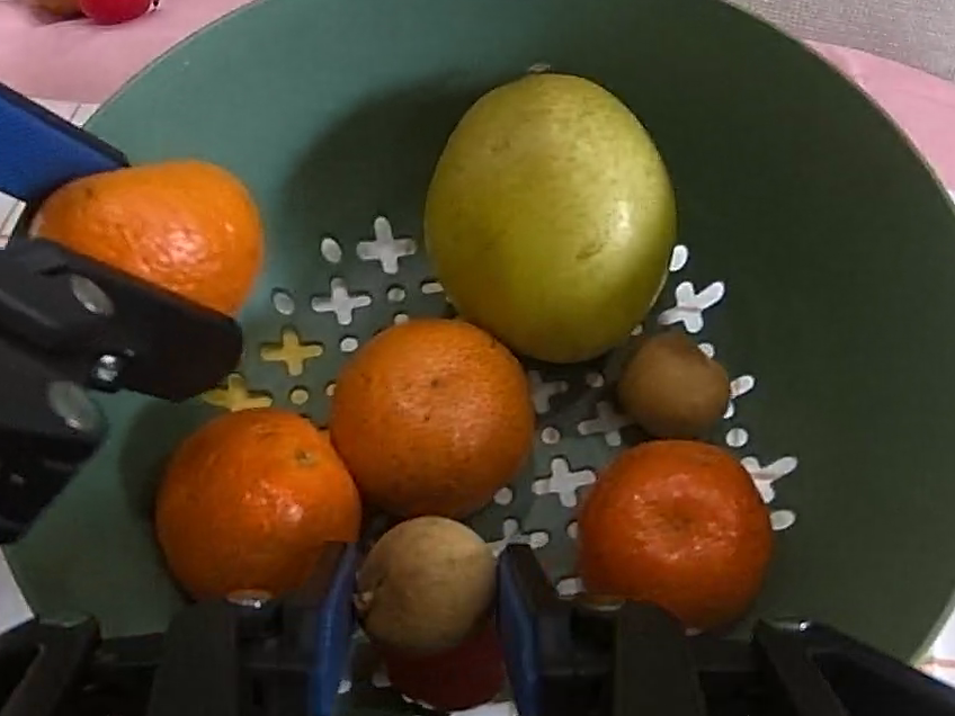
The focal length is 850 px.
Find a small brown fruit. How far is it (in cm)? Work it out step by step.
Position in the image: (675, 391)
Edges: (631, 353), (714, 424)
Apparent size = sqrt((714 - 631)^2 + (424 - 353)^2) = 109 px
Real size: about 2.7 cm
Distance = focal length * real size / apparent size = 850 * 2.7 / 109 = 21.1 cm
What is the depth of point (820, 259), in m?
0.191
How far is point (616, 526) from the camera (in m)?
0.172
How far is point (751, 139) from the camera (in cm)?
19.7
